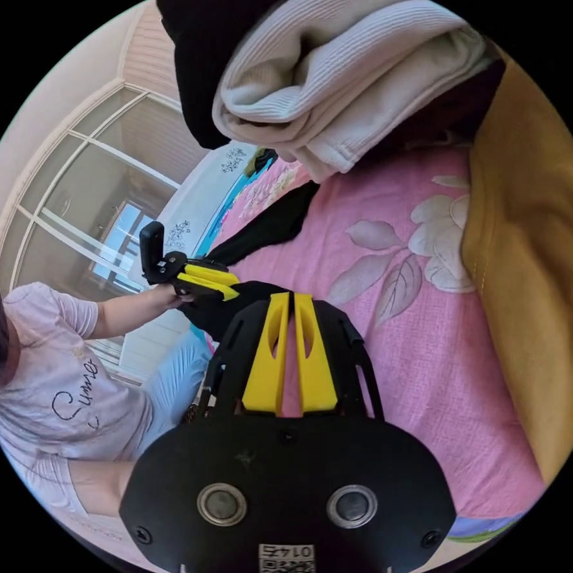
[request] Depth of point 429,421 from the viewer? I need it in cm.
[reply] 6.3
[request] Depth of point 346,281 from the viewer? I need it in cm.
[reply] 15.0
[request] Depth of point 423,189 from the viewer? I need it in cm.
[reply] 12.0
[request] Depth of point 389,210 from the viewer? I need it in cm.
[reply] 14.3
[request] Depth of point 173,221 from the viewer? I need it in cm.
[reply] 146.7
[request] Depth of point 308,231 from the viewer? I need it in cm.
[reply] 23.5
